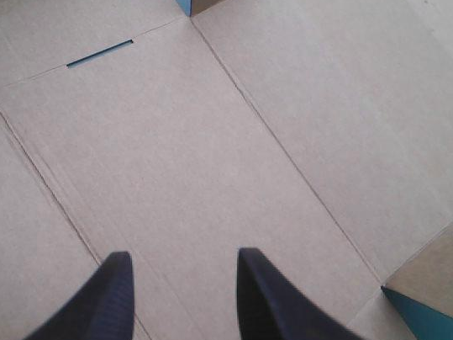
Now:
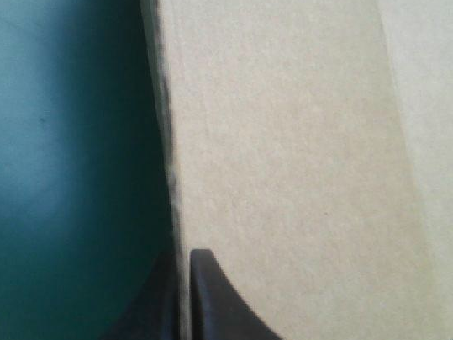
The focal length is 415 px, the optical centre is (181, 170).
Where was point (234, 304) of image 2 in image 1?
on the gripper
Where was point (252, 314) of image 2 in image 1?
on the gripper
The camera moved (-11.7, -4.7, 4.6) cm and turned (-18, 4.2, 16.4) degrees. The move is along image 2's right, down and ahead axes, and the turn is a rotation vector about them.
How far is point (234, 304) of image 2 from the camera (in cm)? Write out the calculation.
In image 1: it moves with the camera, so can't triangulate
Depth ≈ 8.6 cm
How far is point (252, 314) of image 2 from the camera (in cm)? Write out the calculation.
In image 1: it moves with the camera, so can't triangulate
Depth ≈ 8.3 cm
